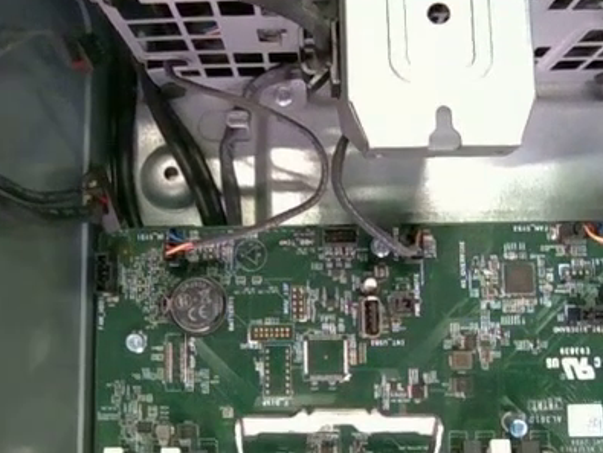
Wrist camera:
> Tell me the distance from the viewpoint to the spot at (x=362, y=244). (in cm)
23.2 centimetres.
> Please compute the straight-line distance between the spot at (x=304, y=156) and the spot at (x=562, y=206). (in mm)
107 millimetres.
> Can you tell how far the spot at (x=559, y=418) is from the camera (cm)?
22.3 centimetres.
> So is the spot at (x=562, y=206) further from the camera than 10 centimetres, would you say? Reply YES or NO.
YES.
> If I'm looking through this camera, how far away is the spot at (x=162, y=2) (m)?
0.185 metres.
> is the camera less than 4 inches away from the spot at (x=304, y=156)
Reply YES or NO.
NO.
